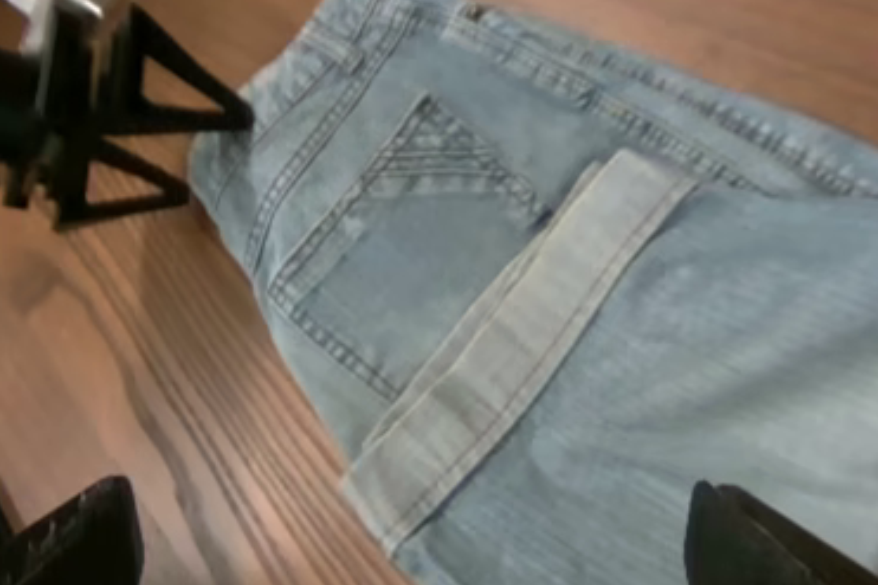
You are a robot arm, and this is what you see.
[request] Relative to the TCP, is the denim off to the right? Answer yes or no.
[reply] yes
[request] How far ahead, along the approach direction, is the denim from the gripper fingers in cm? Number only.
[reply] 20.5
